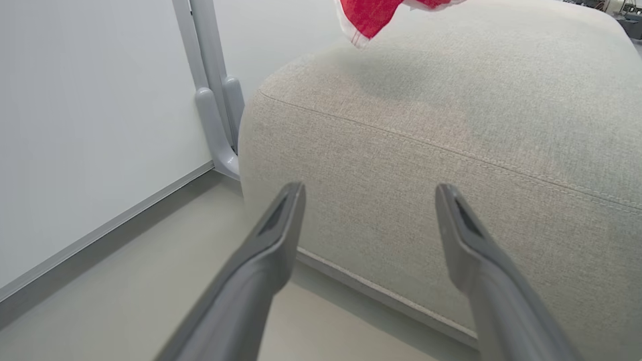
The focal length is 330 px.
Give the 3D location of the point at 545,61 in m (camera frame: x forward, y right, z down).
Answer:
(0.417, 0.310, -0.167)

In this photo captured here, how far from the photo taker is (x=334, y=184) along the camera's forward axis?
39.8cm

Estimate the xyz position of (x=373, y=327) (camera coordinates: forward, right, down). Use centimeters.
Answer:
(51.9, 8.8, 24.5)

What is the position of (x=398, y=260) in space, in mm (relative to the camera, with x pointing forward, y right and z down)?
(390, 97, 98)

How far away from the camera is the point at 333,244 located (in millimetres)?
453

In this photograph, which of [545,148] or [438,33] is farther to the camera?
[438,33]

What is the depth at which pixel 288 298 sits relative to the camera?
570 millimetres

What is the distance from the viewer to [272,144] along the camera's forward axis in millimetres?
442

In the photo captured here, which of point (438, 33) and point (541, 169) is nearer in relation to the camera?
point (541, 169)

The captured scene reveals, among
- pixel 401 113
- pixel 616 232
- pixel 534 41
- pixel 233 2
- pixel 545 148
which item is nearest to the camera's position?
pixel 616 232

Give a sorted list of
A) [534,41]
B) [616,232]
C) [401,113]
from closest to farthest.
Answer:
[616,232] → [401,113] → [534,41]

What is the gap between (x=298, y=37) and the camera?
890mm

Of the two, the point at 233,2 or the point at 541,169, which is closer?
the point at 541,169

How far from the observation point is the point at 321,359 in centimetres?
48.2

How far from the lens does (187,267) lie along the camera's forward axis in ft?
2.084

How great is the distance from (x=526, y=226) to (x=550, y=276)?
0.181 ft

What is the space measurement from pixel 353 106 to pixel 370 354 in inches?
14.68

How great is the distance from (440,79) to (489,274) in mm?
369

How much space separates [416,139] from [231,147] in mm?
565

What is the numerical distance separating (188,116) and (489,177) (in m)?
0.605

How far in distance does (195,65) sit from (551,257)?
68.8 centimetres

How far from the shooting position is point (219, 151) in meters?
0.773

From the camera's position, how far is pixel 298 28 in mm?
879
